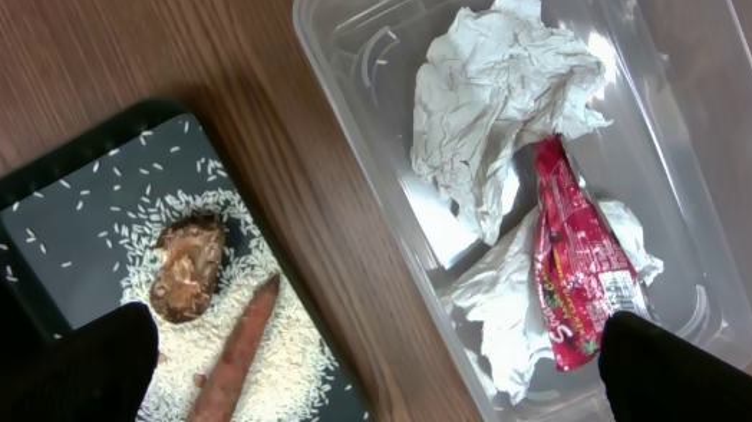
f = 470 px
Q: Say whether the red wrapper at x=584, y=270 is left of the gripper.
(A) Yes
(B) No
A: B
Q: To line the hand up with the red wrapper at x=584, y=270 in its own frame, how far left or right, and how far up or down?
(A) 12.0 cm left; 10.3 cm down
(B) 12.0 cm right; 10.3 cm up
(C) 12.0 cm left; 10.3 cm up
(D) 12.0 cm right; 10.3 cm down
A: D
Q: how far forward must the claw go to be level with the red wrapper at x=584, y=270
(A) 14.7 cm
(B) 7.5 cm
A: A
